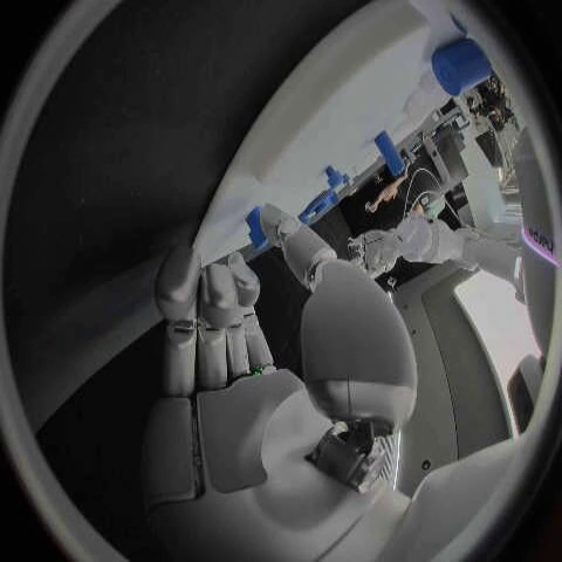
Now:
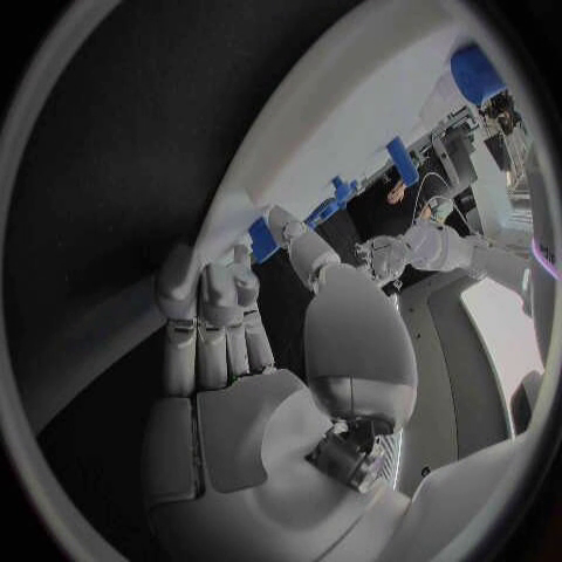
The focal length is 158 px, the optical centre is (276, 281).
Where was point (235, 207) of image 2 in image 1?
[240, 194]
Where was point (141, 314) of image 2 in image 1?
[144, 305]
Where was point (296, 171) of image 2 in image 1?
[295, 158]
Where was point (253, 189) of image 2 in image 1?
[258, 173]
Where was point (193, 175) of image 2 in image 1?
[206, 160]
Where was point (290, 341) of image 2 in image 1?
[288, 339]
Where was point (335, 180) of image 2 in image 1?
[328, 169]
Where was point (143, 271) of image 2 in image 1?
[151, 254]
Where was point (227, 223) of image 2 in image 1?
[231, 209]
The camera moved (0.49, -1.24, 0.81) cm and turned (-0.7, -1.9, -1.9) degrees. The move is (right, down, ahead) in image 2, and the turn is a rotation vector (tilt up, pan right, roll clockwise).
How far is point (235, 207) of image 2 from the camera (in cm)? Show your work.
Match in image 1: (240, 194)
Lens distortion: too large to triangulate
Estimated depth ≈ 8.9 cm
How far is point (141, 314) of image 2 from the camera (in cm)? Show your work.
Match in image 1: (144, 305)
Lens distortion: too large to triangulate
Estimated depth ≈ 12.0 cm
